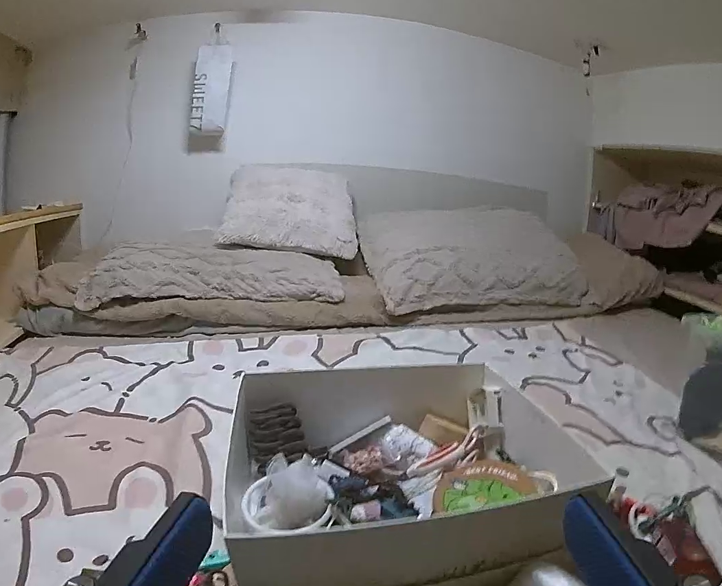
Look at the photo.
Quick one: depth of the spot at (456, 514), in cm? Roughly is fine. 24
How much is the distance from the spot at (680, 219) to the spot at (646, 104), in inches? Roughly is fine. 18
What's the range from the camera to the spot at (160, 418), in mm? 563
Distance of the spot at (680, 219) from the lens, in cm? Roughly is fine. 115
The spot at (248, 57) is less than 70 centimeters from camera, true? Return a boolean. false
